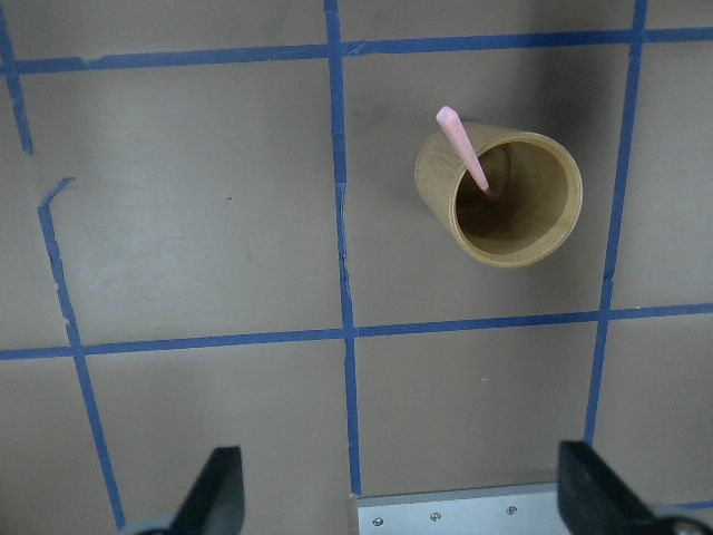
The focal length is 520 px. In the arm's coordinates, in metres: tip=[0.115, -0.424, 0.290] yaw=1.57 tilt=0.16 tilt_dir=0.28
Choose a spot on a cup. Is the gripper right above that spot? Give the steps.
Cup: at (508, 231)
Going straight down, the gripper lands at: (356, 244)
Offset right in the image: about 0.105 m
Offset up in the image: about 0.023 m
Image right, in the arm's axes = (cos(yaw), sin(yaw)) = (cos(1.57), sin(1.57)) = (0.001, 1.000)
Image up, in the arm's axes = (-sin(yaw), cos(yaw)) = (-1.000, 0.001)
Move = offset right * image right + offset up * image up = 0.105 * (0.001, 1.000) + 0.023 * (-1.000, 0.001) = (-0.023, 0.105) m
New position = tip + move = (0.115, -0.424) + (-0.023, 0.105) = (0.092, -0.319) m
Distance to move = sqrt((-0.023)^2 + 0.105^2) = 0.107 m
Lined up (within 0.02 m)? 0.107 >= 0.02, so no
